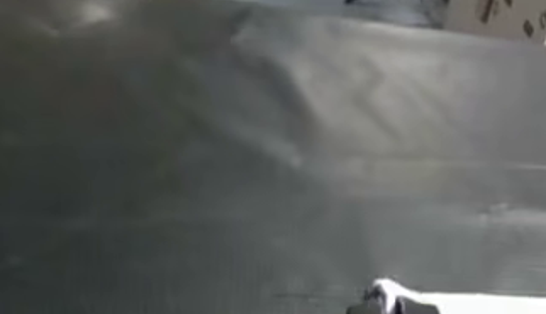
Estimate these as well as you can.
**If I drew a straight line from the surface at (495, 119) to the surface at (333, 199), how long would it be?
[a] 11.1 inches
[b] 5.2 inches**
[b]

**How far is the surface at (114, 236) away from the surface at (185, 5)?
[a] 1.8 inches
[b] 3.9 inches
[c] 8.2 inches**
[c]

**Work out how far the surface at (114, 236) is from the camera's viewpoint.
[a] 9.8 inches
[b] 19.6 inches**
[a]

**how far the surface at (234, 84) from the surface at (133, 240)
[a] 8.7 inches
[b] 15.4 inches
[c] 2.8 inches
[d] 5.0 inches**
[d]

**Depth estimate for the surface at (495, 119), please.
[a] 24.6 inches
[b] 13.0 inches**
[b]

